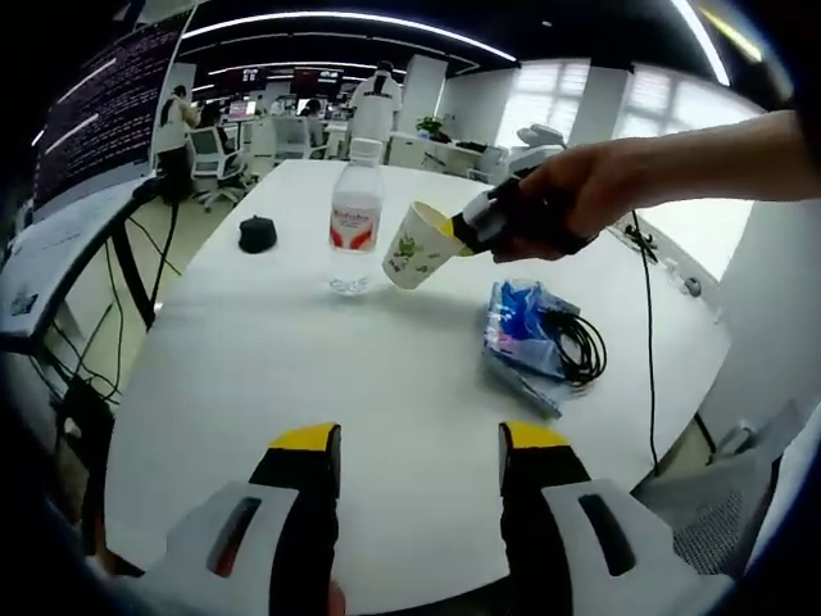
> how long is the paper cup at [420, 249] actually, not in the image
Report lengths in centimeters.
9.6
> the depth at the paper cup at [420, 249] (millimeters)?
280
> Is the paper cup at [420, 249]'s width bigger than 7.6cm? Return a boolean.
false
